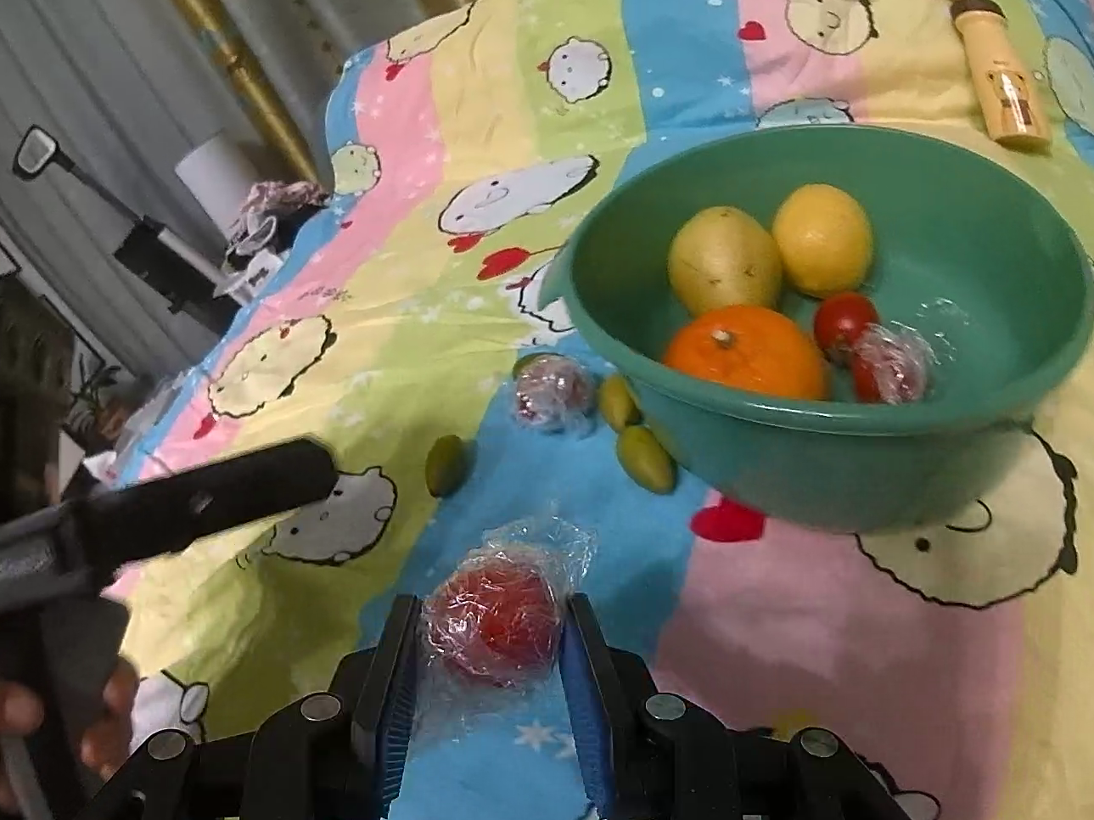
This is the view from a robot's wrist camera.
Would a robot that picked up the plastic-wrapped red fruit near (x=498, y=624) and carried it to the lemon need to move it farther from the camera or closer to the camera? Farther.
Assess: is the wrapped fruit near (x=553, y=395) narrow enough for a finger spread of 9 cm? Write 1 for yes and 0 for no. 1
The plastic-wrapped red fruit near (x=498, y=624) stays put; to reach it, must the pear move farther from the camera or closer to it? Closer.
